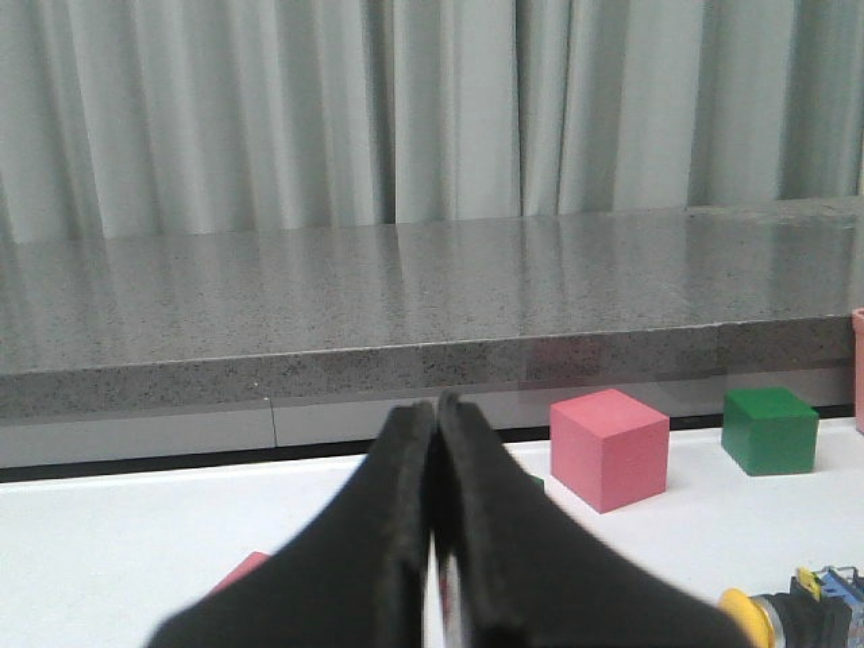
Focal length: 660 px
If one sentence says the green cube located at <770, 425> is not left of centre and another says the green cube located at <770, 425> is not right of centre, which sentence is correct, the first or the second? the first
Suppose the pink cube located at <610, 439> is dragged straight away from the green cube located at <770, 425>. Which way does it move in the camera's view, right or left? left
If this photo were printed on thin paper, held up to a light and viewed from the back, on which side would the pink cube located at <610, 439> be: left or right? left
